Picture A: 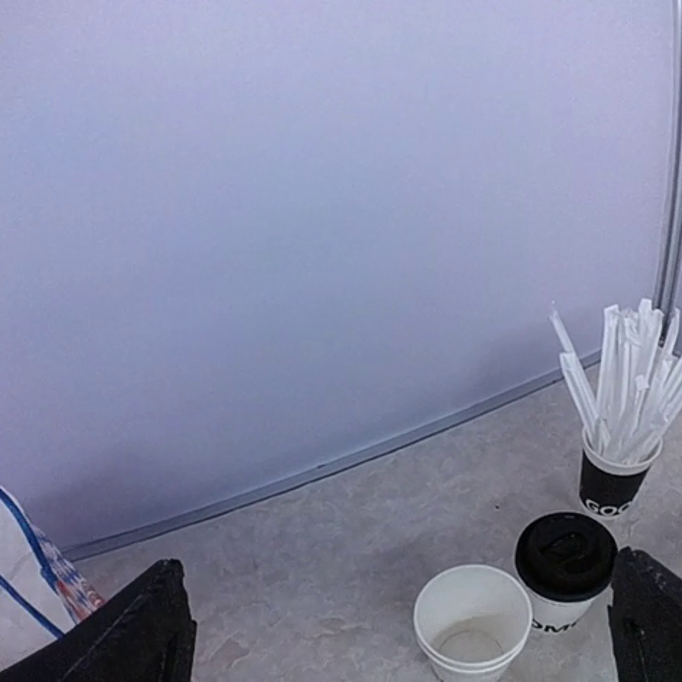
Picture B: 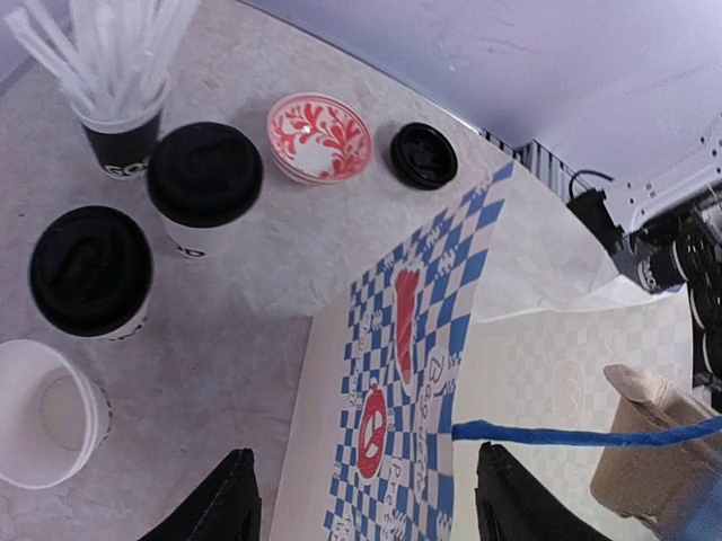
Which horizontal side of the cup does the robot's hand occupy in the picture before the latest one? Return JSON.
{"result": "left"}
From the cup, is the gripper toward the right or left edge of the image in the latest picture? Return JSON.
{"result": "right"}
